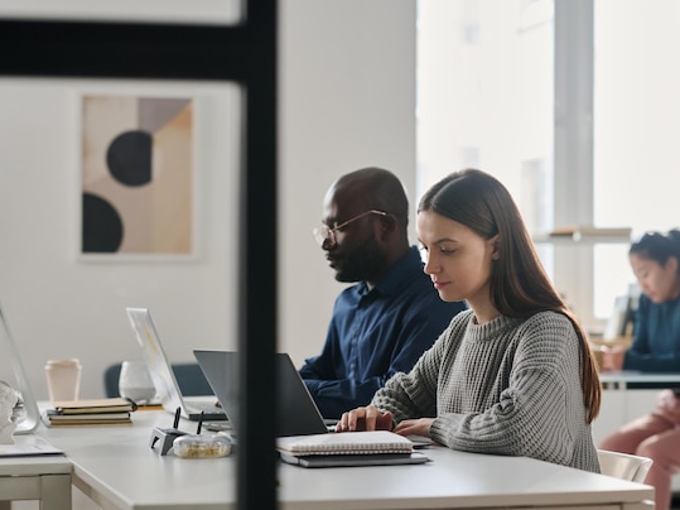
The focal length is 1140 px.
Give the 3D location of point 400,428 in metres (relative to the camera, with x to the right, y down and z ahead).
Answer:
(0.13, 0.36, 2.37)

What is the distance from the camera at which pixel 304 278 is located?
5288mm

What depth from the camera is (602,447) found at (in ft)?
17.3

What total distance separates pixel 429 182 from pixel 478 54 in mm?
688

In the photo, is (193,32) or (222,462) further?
(222,462)

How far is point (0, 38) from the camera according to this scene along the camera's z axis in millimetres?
493

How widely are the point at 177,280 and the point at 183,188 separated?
419 millimetres

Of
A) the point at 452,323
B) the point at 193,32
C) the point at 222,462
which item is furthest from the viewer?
the point at 452,323

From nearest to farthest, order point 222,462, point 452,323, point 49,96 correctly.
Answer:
1. point 222,462
2. point 452,323
3. point 49,96

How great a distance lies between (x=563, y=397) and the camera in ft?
7.07

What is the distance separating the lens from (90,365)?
16.5ft

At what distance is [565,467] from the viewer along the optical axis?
1.95m

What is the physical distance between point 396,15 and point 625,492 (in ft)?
13.3

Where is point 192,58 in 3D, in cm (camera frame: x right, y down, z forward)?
(-7, -9, 51)

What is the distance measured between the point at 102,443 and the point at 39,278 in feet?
8.99

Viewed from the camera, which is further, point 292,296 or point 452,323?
point 292,296

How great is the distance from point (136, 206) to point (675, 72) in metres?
2.71

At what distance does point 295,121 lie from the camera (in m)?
5.30

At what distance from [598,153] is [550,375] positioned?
3777mm

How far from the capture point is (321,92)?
5.33 meters

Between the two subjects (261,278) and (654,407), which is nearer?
(261,278)

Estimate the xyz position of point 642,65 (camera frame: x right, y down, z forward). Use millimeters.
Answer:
(1499, -940, 5634)

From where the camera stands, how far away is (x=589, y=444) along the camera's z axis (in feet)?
7.36
